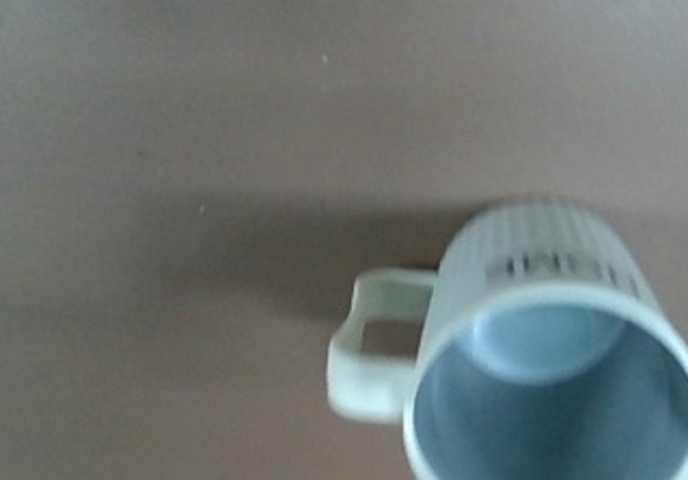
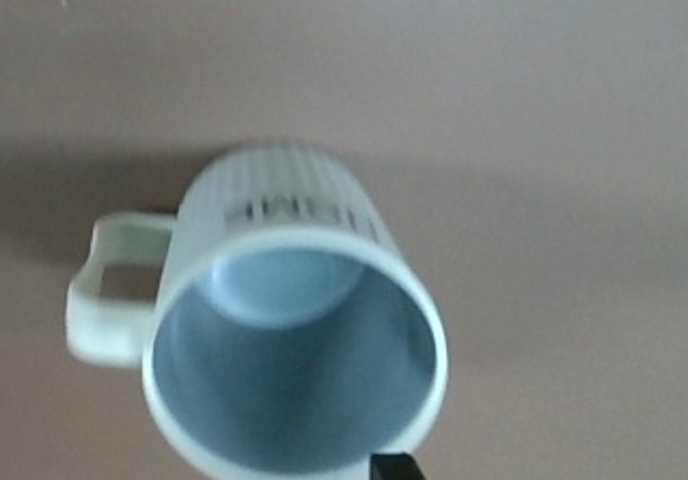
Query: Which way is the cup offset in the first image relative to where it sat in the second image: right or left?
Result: Right.
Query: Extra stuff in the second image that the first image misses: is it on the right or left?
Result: Right.
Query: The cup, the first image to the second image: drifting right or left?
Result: Left.
